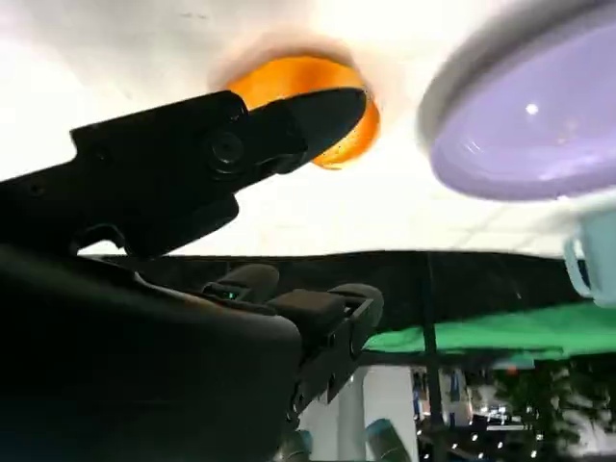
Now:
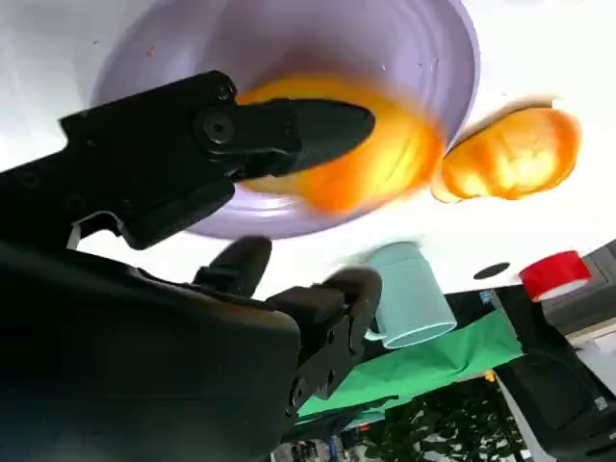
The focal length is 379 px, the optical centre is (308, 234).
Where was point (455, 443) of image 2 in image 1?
[605, 410]
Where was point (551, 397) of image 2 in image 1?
out of view
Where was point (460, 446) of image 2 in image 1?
[610, 415]
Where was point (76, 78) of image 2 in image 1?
[426, 83]
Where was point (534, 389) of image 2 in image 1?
out of view
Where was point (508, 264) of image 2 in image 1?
out of view
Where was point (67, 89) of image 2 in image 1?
[415, 91]
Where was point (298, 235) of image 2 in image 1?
[542, 196]
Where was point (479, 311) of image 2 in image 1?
out of view
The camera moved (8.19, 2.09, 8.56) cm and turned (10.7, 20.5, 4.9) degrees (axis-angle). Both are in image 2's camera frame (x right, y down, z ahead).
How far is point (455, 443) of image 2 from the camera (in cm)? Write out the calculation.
Same point in image 1: (605, 410)
Lens distortion: small
Corrected for the turn = (605, 410) rotated by (-10.7, -20.5, -4.9) degrees = (459, 441)
Disparity in x = 459 − 455 = 4 px, too small to triangulate
Depth ≈ 412.9 cm
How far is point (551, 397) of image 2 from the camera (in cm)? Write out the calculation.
Same point in image 1: out of view, so can't triangulate
Depth ≈ 117.6 cm
